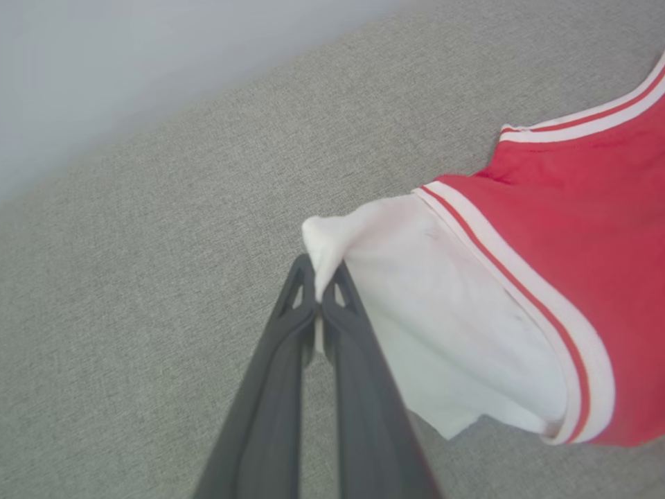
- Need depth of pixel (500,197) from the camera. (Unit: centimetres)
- 17.8 centimetres
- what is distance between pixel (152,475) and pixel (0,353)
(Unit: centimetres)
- 14.3 centimetres
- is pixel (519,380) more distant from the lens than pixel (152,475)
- Nope
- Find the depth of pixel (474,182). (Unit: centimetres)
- 18.4 centimetres
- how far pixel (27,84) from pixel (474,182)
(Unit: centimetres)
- 43.3 centimetres
